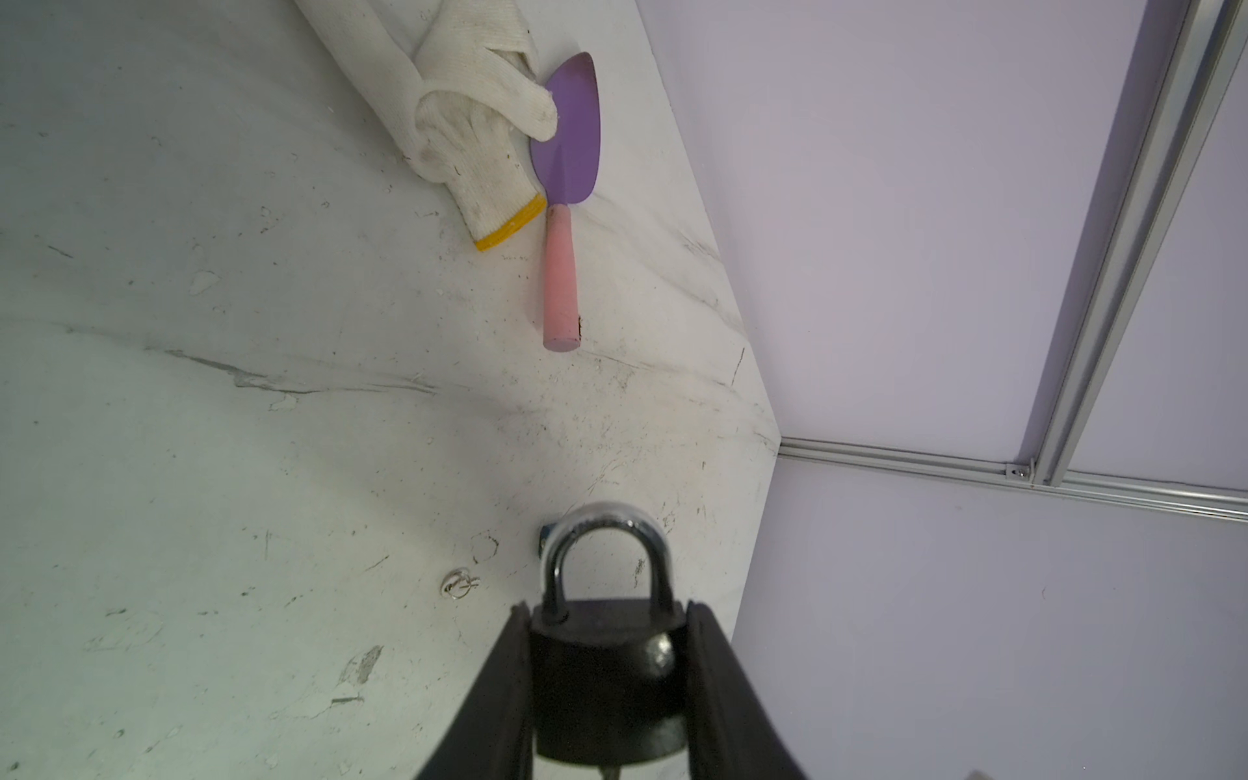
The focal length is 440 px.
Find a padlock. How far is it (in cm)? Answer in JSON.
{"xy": [604, 645], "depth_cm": 7.9}
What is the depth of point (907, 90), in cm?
40.1
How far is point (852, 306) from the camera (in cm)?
60.1
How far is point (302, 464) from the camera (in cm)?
21.2
